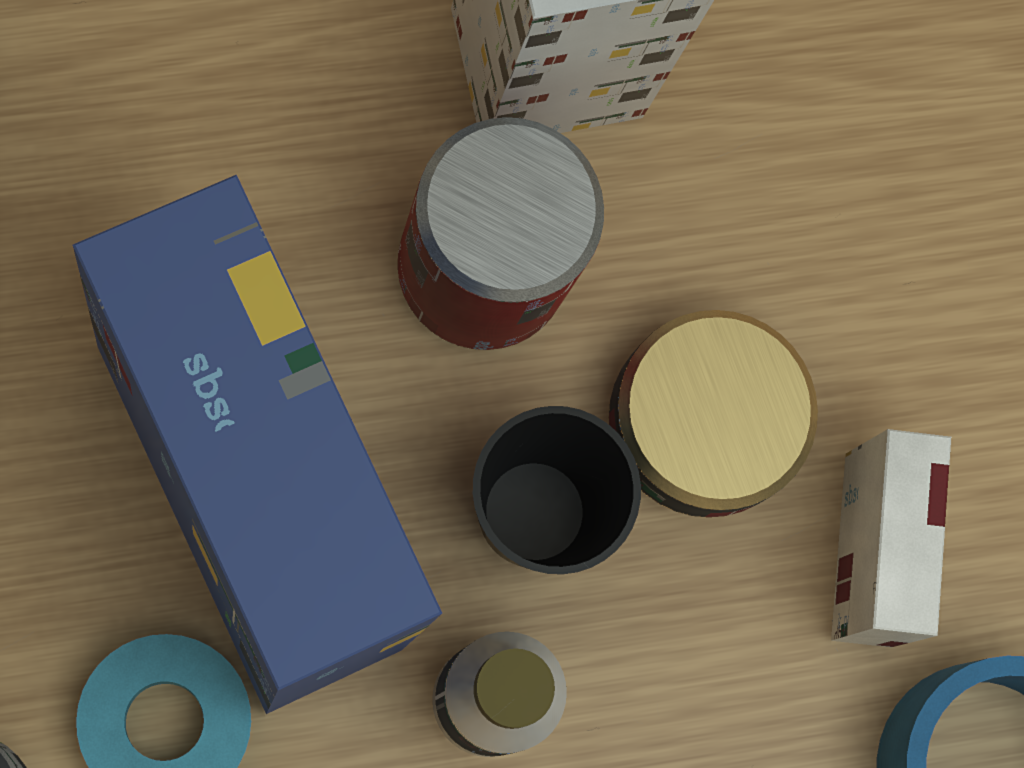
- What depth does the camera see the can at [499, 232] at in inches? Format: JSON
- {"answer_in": 38.3}
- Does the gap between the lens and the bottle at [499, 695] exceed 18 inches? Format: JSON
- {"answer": true}
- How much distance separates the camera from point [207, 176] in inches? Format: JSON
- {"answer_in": 42.4}
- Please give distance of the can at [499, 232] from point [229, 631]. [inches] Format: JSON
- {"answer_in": 8.0}
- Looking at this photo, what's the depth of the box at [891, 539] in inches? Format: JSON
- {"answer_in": 39.8}
